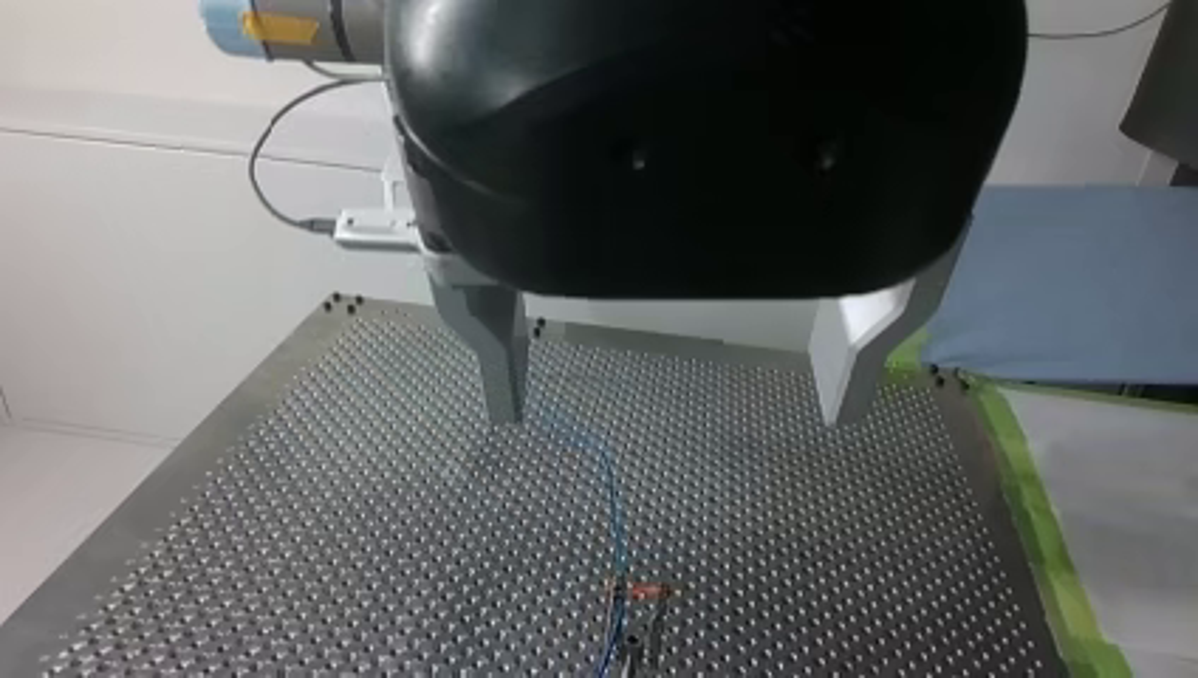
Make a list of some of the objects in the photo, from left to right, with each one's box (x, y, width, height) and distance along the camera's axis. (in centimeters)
blue cable: [551, 418, 76, 260]; 77.9 cm
blue sheet: [921, 186, 277, 198]; 120.7 cm
white sheet: [1003, 390, 195, 288]; 89.6 cm

